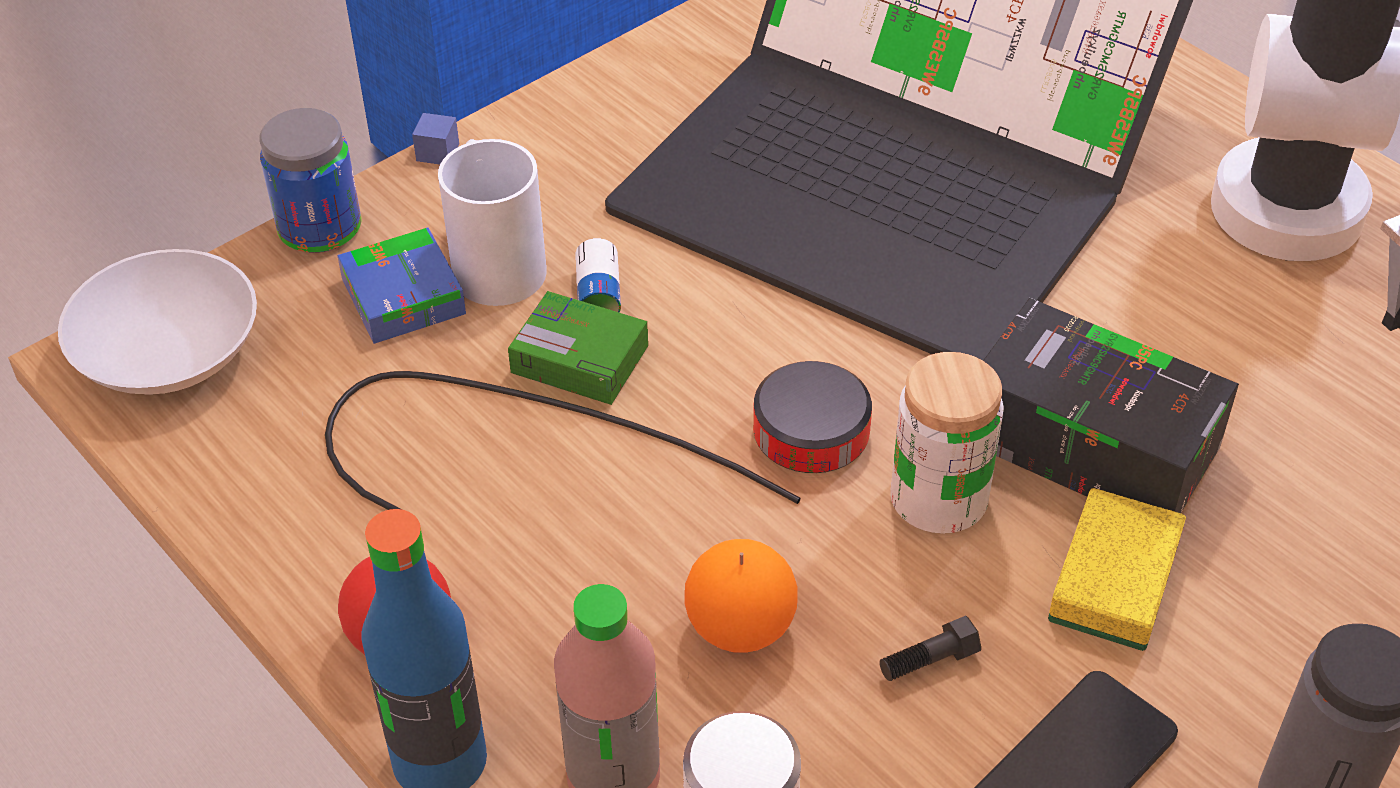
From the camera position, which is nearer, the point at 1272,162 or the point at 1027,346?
the point at 1027,346

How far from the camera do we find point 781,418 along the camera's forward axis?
134.4cm

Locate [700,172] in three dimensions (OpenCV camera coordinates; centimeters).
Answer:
(0.0, -18.3, 156.0)

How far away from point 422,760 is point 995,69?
2.521 ft

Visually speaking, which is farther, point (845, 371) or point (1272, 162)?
point (1272, 162)

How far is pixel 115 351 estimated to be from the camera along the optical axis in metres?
1.437

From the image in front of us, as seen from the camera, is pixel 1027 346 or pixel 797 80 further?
pixel 797 80

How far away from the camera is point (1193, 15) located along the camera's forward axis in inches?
114.97

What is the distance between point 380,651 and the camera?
1.075 metres

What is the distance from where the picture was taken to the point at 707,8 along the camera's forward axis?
173.3 centimetres

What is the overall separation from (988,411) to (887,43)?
1.595 feet

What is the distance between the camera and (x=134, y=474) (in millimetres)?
1360

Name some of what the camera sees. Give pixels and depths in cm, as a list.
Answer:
- can (812, 416): 134.5 cm
- bowl (158, 321): 145.9 cm

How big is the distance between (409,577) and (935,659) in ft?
1.225

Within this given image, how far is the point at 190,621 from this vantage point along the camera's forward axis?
216.0cm

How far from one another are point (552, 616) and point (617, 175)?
0.451 m

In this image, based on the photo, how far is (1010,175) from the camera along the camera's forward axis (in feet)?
5.095

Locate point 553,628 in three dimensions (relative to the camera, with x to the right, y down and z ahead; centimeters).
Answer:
(-9.8, 15.7, 126.6)
